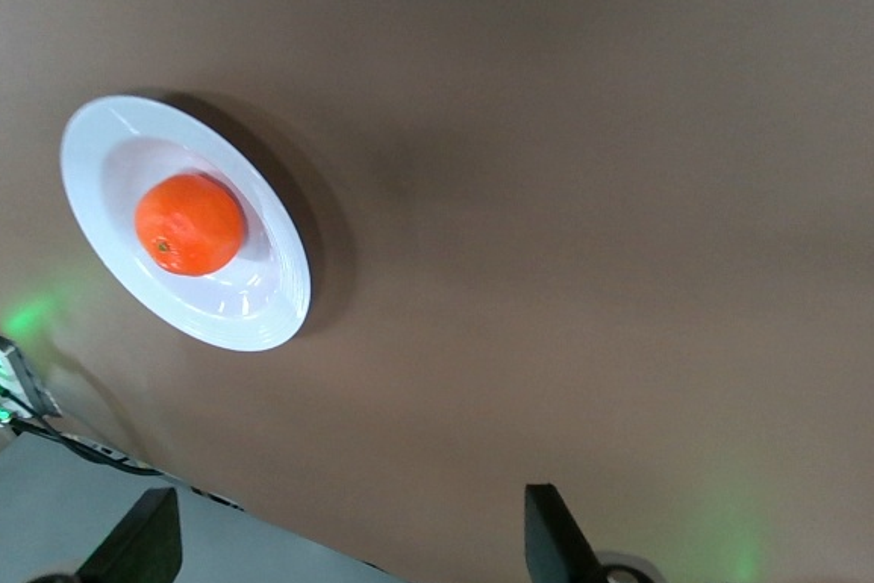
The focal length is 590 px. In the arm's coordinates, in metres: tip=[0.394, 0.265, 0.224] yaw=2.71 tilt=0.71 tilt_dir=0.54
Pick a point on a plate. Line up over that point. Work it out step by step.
Plate: pixel (124, 143)
Spot straight below the gripper: (545, 158)
Offset right in the picture ≈ -0.290 m
Offset up in the picture ≈ -0.037 m (as if seen from straight overhead; perspective puts the point's pixel above the landing spot)
Picture right, in the arm's axes = (cos(yaw), sin(yaw)) = (cos(2.71), sin(2.71)) = (-0.908, 0.418)
Picture up, in the arm's axes = (-sin(yaw), cos(yaw)) = (-0.418, -0.908)
Move = offset right * picture right + offset up * picture up = -0.290 * (-0.908, 0.418) + (-0.037) * (-0.418, -0.908) = (0.279, -0.088) m
Goal = tip + move = (0.394, 0.265) + (0.279, -0.088) = (0.673, 0.177) m
Distance to move = sqrt(0.279^2 + (-0.088)^2) = 0.293 m
Lined up before moving (within 0.02 m)? 0.293 >= 0.02, so no
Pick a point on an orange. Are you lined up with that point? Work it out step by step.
Orange: pixel (188, 218)
Spot straight below the gripper: (545, 158)
Offset right in the picture ≈ -0.221 m
Offset up in the picture ≈ -0.069 m
Picture right, in the arm's axes = (cos(yaw), sin(yaw)) = (cos(2.71), sin(2.71)) = (-0.908, 0.418)
Picture up, in the arm's axes = (-sin(yaw), cos(yaw)) = (-0.418, -0.908)
Move = offset right * picture right + offset up * picture up = -0.221 * (-0.908, 0.418) + (-0.069) * (-0.418, -0.908) = (0.230, -0.030) m
Goal = tip + move = (0.394, 0.265) + (0.230, -0.030) = (0.624, 0.235) m
Distance to move = sqrt(0.230^2 + (-0.030)^2) = 0.232 m
Lined up (within 0.02 m)? 0.232 >= 0.02, so no
